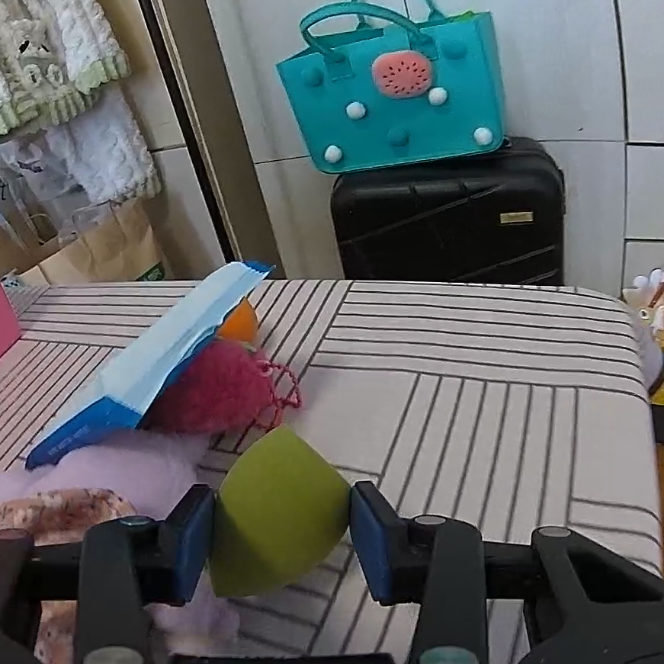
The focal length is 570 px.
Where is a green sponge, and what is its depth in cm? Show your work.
Position in the image: (283, 503)
Endpoints: (211, 578), (327, 463)
Size in pixels = sqrt((327 - 211)^2 + (578 - 463)^2) = 163 px
True size ≈ 4.3 cm
Distance from the camera = focal length * true size / size in pixels = 570 * 4.3 / 163 = 15.0 cm
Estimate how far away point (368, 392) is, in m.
0.245
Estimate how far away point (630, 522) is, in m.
0.160
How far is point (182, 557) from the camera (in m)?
0.102
